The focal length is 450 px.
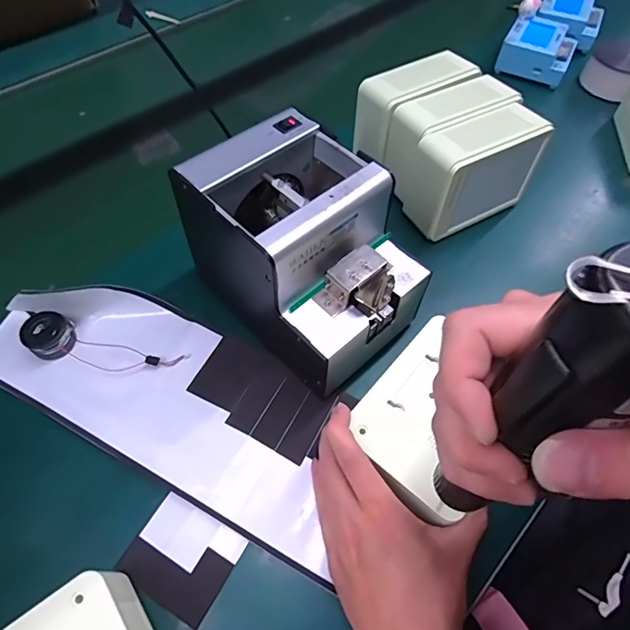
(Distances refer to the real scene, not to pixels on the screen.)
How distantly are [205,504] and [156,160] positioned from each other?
0.443 m

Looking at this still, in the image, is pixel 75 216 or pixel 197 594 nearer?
pixel 197 594

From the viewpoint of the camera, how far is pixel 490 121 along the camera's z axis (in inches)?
17.93

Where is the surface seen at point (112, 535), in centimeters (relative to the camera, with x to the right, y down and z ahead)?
(-14.9, 16.2, 33.1)

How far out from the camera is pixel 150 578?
1.051 ft

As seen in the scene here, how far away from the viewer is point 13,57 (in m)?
0.758

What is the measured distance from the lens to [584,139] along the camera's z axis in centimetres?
64.5

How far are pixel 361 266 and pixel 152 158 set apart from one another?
38.7cm

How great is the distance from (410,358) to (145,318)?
252 millimetres

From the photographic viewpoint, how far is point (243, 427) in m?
0.376

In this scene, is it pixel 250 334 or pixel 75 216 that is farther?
pixel 75 216

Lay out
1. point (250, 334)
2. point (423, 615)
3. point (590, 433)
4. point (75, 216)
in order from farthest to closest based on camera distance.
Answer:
point (75, 216) → point (250, 334) → point (423, 615) → point (590, 433)

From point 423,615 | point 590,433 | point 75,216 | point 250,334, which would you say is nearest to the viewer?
point 590,433

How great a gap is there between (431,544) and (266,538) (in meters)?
0.123

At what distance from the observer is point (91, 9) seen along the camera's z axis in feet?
2.569

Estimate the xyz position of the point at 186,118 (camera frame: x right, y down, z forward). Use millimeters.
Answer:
(-178, -274, 628)

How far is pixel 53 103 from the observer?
29.14 inches

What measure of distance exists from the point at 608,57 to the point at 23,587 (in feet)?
2.898

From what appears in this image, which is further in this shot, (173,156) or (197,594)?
(173,156)

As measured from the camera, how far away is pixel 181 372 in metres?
0.406

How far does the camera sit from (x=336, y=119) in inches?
28.05

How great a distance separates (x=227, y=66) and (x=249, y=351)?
66.2 centimetres

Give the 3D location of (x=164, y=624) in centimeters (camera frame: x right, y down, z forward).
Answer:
(-10.3, 21.1, 30.7)
